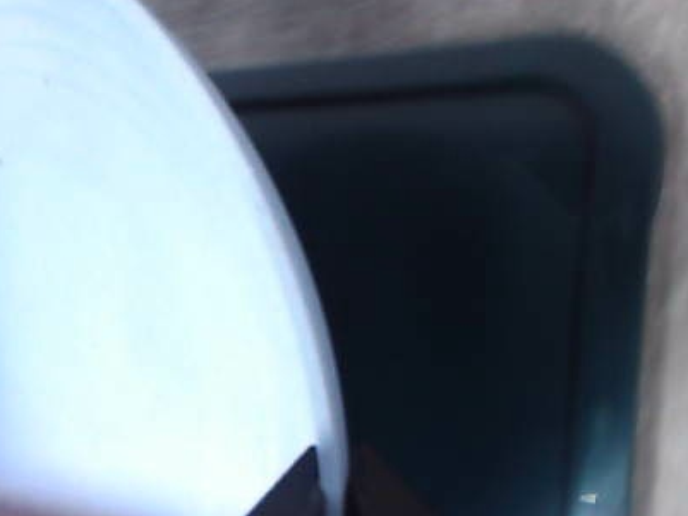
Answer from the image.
How far away does point column 354, row 398 sit from the point where this was shot?
201 millimetres
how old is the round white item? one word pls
Unknown
What distance is the tray at column 458, row 270 from the camera at?
188 millimetres
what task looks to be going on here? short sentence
It looks like a white plate-like object is being moved over a dark tray, maybe to place it there or pick it up.
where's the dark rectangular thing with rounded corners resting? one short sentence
It's resting on a greyish-brown surface.
